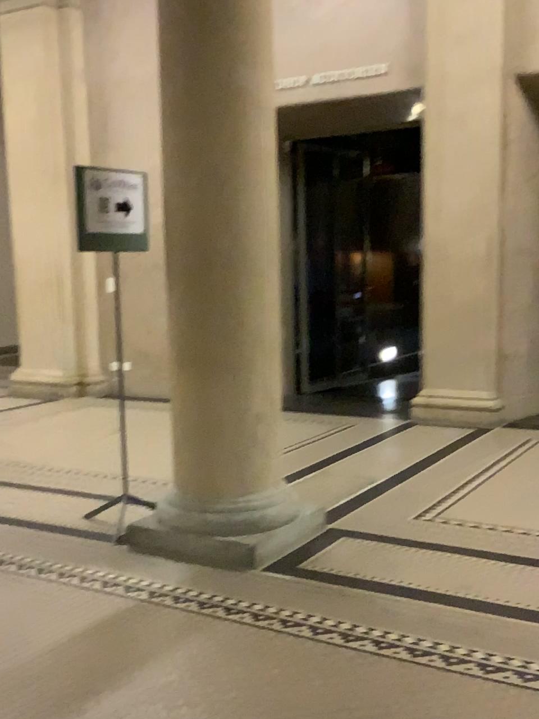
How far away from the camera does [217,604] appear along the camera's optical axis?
3460 millimetres

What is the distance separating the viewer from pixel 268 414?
4119 mm

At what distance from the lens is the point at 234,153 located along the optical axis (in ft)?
12.9

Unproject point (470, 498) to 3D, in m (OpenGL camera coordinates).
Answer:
(1.06, -0.74, -4.77)

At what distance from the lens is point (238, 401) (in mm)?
4085

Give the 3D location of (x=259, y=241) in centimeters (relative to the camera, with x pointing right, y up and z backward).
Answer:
(-4, 53, -403)

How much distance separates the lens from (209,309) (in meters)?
4.01

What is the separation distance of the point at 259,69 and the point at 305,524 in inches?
82.6

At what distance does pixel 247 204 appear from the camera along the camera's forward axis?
157 inches

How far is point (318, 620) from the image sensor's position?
129 inches

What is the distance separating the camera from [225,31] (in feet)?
12.7

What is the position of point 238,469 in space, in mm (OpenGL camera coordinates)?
(-143, -508, -4138)

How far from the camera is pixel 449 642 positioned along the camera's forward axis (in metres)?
3.09
